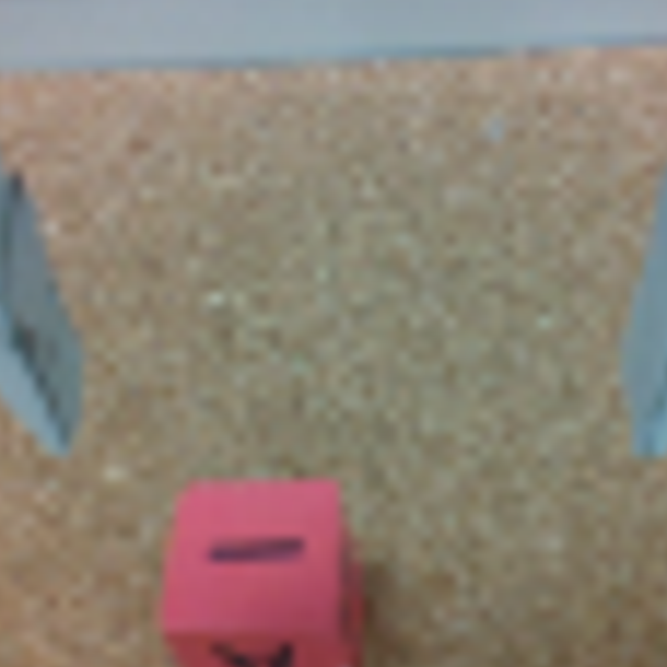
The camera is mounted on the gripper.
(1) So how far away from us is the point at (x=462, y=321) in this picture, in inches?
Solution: 12.9
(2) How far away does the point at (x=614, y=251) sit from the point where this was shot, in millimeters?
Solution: 336
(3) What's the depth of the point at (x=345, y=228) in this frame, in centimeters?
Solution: 35.6
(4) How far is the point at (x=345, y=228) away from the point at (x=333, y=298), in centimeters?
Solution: 2.7
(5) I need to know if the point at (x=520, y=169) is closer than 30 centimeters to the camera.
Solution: No.
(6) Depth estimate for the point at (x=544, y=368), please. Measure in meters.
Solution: 0.313
